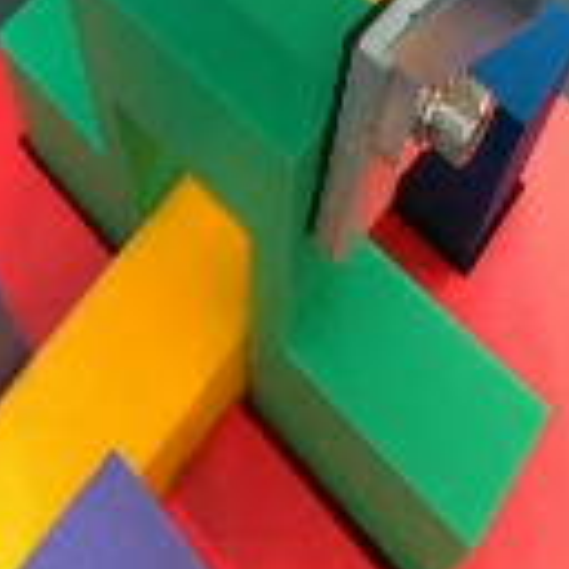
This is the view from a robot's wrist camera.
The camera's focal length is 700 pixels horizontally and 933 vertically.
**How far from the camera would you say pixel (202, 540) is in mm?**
~190 millimetres.

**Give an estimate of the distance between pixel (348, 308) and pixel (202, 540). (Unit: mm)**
~62 millimetres.

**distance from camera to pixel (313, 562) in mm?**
~190 millimetres.

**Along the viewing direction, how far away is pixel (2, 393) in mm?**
~182 millimetres.

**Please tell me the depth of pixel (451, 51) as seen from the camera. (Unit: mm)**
~107 millimetres.

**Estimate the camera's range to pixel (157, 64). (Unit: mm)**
~136 millimetres.

